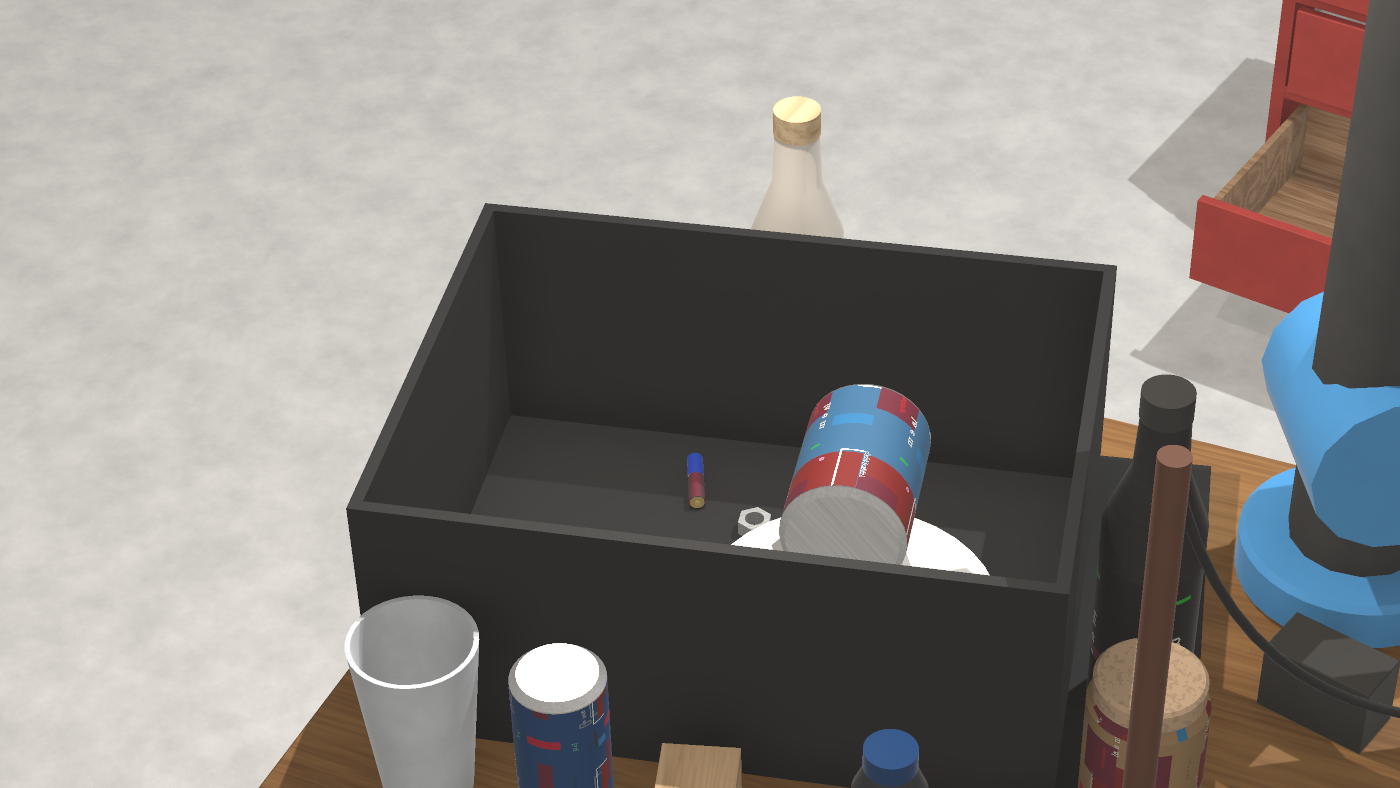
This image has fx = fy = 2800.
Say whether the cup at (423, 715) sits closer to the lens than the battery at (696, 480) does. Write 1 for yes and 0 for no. 1
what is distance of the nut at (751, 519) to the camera approximately 1.78 metres
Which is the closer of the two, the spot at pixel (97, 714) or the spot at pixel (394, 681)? the spot at pixel (394, 681)
